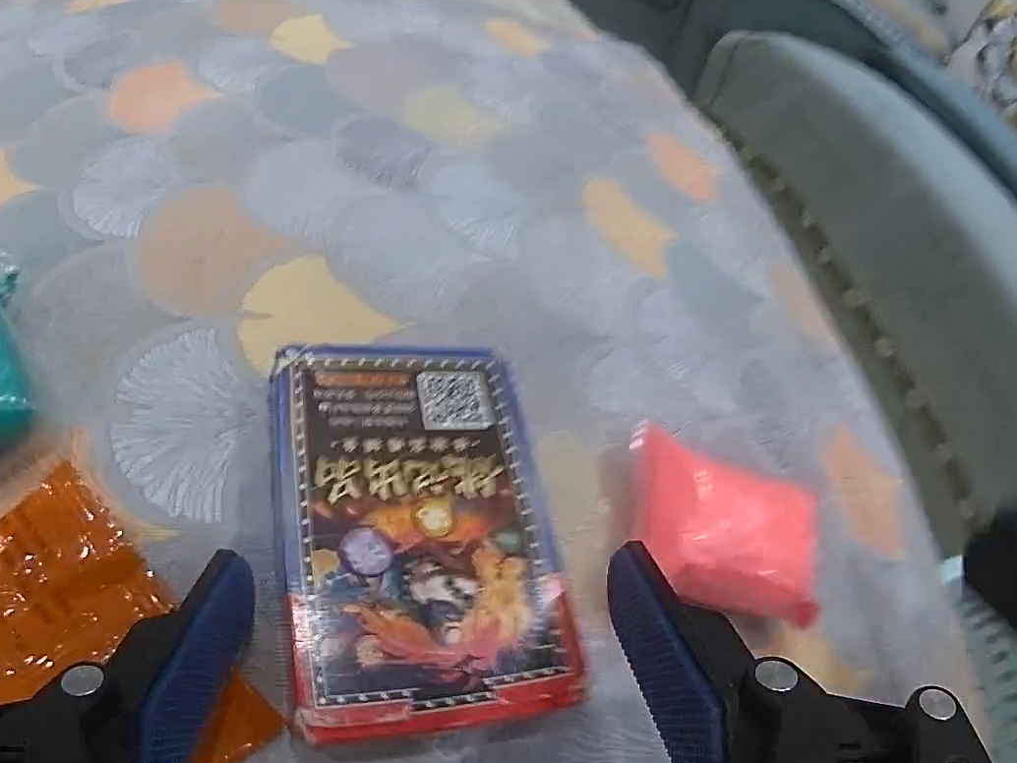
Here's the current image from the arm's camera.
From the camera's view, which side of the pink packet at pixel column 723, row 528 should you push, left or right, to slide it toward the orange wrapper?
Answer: right
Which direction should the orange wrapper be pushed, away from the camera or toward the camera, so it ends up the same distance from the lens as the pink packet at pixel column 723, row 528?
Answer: away from the camera
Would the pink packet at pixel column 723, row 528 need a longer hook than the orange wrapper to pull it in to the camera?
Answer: yes
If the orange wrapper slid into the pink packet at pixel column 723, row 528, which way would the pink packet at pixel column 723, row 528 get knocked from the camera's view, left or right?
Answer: right
